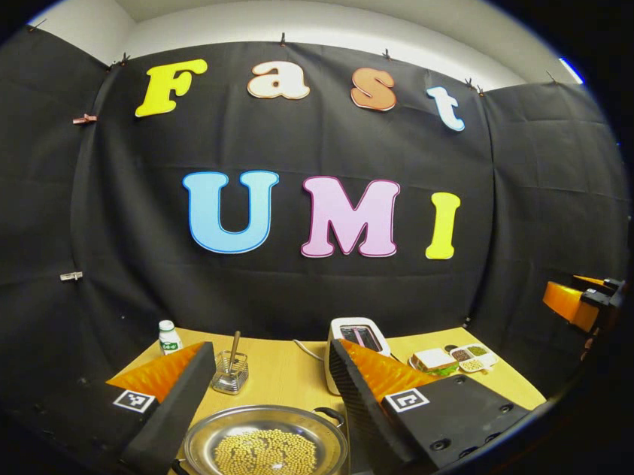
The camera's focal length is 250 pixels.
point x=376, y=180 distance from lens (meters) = 0.80
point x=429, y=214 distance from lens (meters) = 0.84
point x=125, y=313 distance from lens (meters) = 0.67
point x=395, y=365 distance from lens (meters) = 0.10
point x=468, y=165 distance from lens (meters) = 0.87
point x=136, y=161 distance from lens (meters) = 0.65
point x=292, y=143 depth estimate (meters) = 0.76
